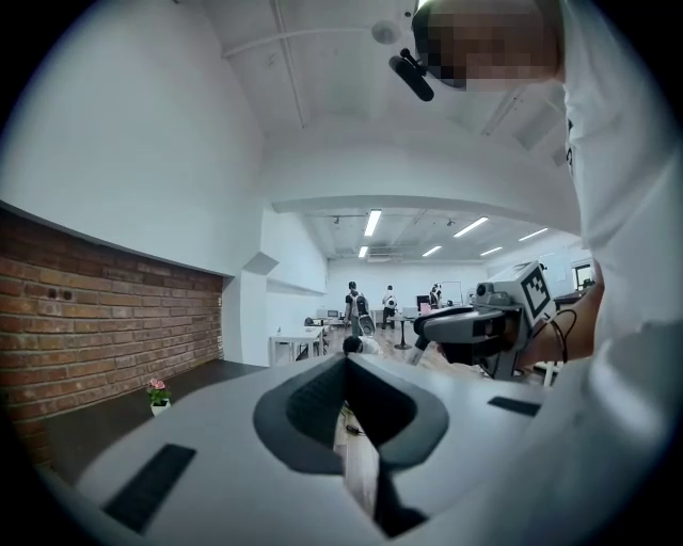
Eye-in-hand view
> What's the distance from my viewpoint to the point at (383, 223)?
12.6 feet.
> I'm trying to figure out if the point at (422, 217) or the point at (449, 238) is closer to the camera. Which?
The point at (422, 217).
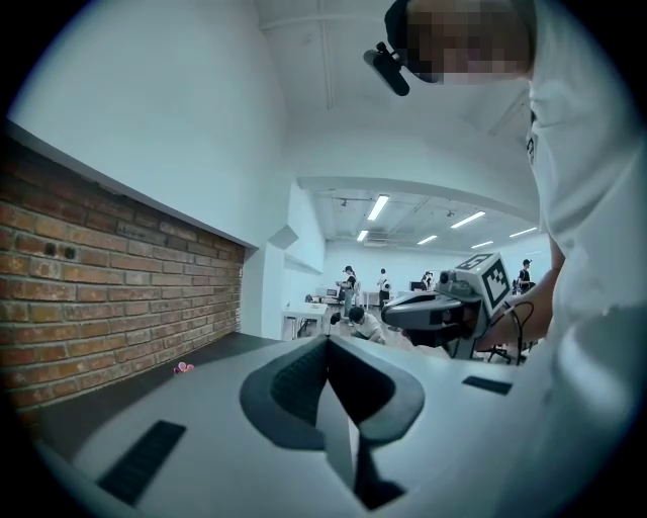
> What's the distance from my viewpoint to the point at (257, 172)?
3.3 feet.
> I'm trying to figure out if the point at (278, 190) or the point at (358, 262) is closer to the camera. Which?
The point at (278, 190).
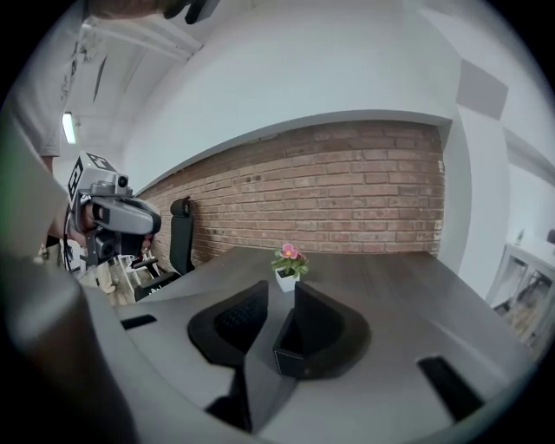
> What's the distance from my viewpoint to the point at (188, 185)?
3.5 feet.
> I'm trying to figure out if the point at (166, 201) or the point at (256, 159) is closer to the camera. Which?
The point at (256, 159).
